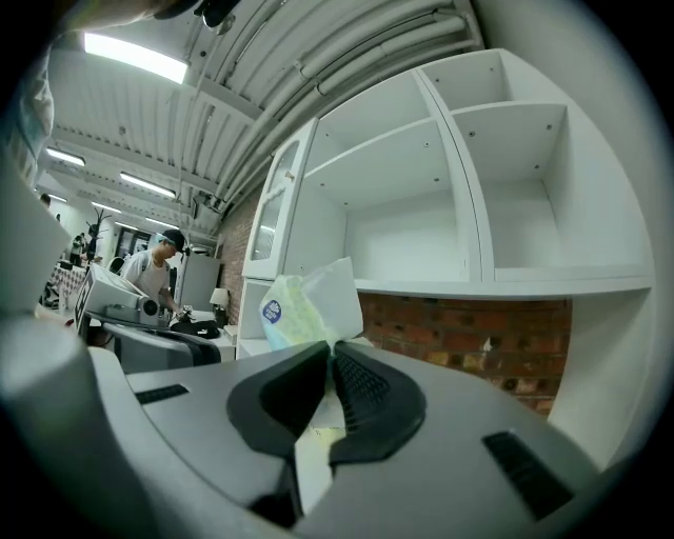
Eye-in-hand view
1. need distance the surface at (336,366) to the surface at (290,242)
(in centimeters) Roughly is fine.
37
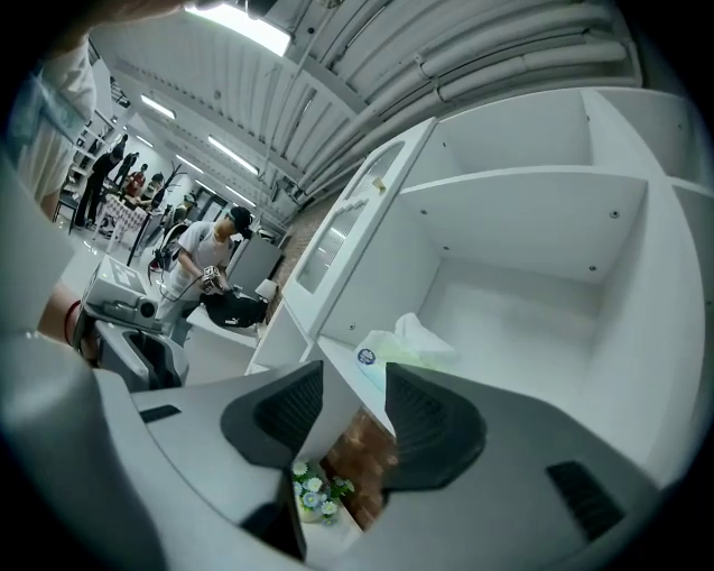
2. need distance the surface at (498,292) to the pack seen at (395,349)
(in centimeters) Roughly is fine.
29
